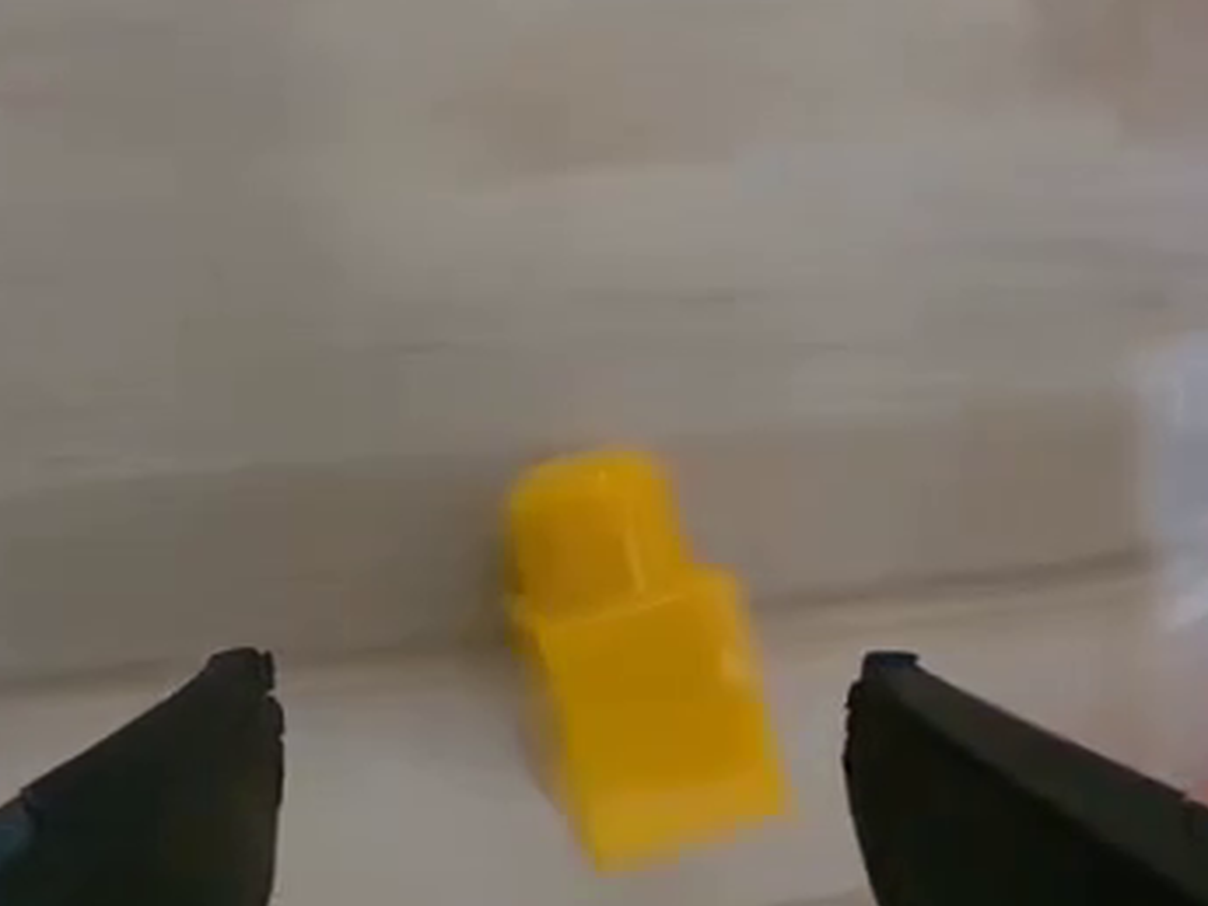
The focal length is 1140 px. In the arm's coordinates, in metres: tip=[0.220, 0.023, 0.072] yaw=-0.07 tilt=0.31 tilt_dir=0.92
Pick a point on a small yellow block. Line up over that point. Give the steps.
Small yellow block: at (632, 617)
Going straight down, the gripper lands at: (441, 574)
Error right in the picture ≈ 0.023 m
Error up in the picture ≈ -0.002 m
Picture right, in the arm's axes = (cos(yaw), sin(yaw)) = (cos(-0.07), sin(-0.07)) = (0.998, -0.070)
Picture up, in the arm's axes = (-sin(yaw), cos(yaw)) = (0.070, 0.998)
Move = error right × picture right + error up × picture up = 0.023 × (0.998, -0.070) + (-0.002) × (0.070, 0.998) = (0.023, -0.004) m
New position = tip + move = (0.220, 0.023) + (0.023, -0.004) = (0.243, 0.019) m
Length of the move = √(0.023² + (-0.004)²) = 0.023 m
Lined up to begin with (within 0.02 m)? 0.023 ≥ 0.02, so no
